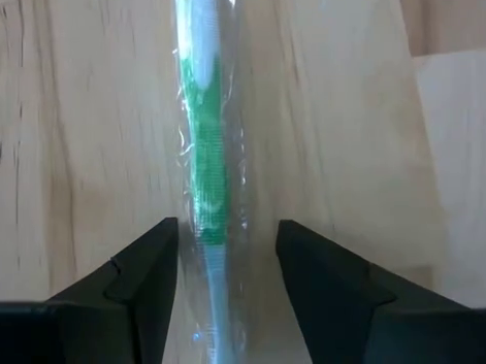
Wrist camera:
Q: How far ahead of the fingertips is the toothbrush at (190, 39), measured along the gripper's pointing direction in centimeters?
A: 2.7 centimetres
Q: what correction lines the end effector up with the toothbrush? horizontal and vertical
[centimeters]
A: left by 1.3 centimetres / up by 6.2 centimetres
